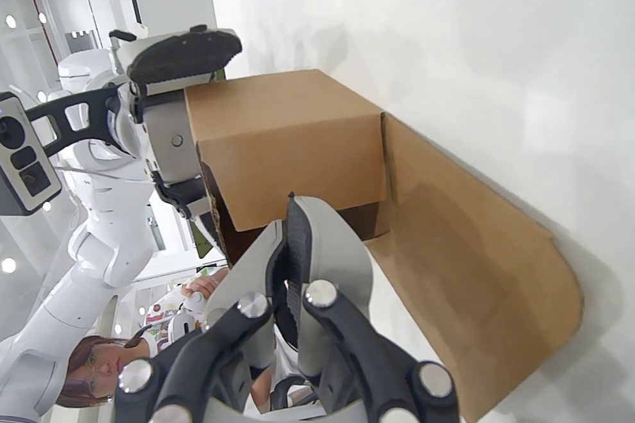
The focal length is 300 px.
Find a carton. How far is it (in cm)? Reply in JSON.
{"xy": [485, 282], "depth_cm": 10.0}
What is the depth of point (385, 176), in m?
0.15
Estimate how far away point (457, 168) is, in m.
0.10
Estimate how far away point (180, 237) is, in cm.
623.2
